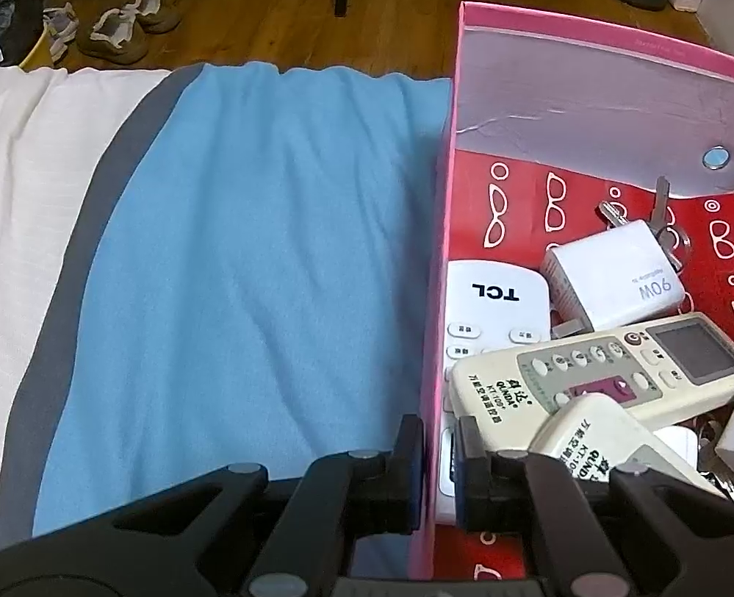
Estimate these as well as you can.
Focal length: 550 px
How far back from the lens is the spot at pixel (24, 92) in mm? Roughly is fine.

371 mm

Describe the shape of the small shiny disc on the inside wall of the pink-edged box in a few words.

Round, like a coin

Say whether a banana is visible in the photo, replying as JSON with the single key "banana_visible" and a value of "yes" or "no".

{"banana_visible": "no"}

Report the depth value at the spot at pixel (73, 515). (in mm) Roughly is fine.

218 mm

The spot at pixel (628, 357): less than 480 mm from camera? True or false?

true

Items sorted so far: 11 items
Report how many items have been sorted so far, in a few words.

11 items

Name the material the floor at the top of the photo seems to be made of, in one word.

Wood

For this image, determine the depth of the white TCL remote @ (495, 307). (in mm) Roughly is fine.

250 mm

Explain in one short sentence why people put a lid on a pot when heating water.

A lid traps heat, so the water boils faster.

